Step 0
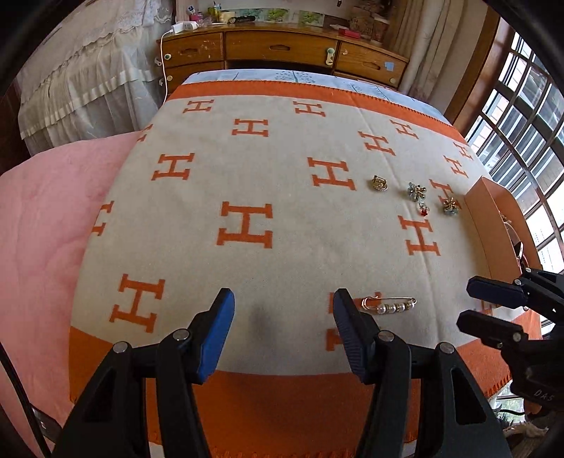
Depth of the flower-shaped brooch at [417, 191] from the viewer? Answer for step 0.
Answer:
21 centimeters
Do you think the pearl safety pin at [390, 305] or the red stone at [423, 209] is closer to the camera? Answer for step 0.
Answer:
the pearl safety pin
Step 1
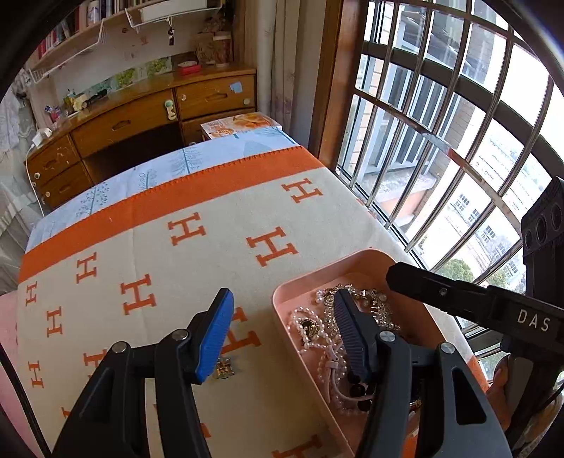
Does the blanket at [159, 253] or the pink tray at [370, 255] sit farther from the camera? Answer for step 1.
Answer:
the blanket
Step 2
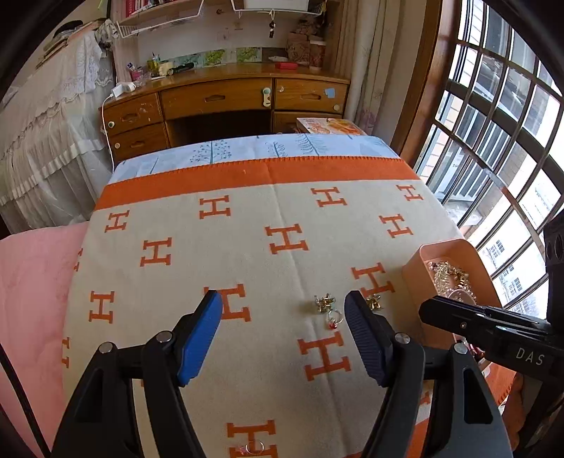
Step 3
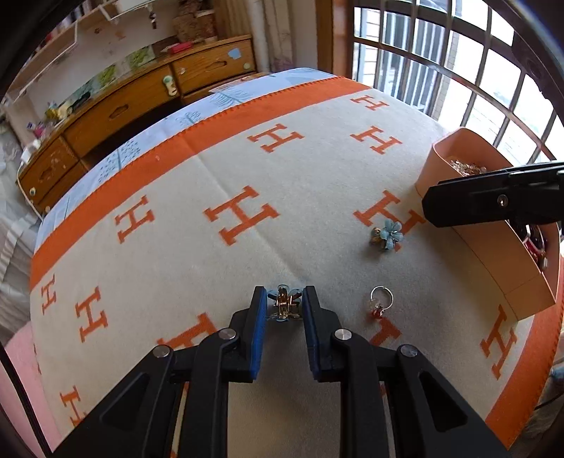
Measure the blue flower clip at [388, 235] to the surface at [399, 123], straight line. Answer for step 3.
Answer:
20 centimeters
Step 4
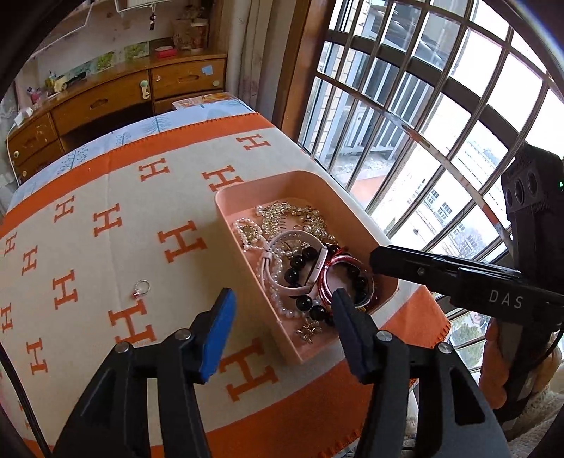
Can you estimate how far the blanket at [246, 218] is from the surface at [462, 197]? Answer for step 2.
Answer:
173 centimeters
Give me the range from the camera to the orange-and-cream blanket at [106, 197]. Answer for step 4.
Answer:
24 centimeters
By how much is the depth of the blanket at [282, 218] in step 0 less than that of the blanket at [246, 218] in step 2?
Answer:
11 centimeters
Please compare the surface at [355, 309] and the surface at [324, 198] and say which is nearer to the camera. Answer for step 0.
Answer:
the surface at [355, 309]
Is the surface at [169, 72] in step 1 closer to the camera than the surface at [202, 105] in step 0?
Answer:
no
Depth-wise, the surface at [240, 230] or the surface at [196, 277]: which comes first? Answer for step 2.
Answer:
the surface at [196, 277]
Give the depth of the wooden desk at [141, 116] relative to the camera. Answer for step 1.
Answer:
64 centimeters
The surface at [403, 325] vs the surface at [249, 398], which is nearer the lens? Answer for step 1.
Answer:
the surface at [249, 398]
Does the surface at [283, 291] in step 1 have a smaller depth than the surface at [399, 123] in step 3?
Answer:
yes
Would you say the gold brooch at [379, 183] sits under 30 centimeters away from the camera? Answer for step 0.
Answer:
yes
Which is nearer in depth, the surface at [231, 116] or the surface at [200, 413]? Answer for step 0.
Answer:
the surface at [200, 413]
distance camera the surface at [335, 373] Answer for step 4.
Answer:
17 centimeters
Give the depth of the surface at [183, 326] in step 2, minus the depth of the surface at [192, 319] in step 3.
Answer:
-5 centimeters
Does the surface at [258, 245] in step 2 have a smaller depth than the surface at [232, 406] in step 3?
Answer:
no
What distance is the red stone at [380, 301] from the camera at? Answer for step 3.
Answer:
13 centimeters
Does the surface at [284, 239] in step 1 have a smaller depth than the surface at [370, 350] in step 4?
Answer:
no
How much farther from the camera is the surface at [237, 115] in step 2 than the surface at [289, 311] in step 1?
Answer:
66 centimeters
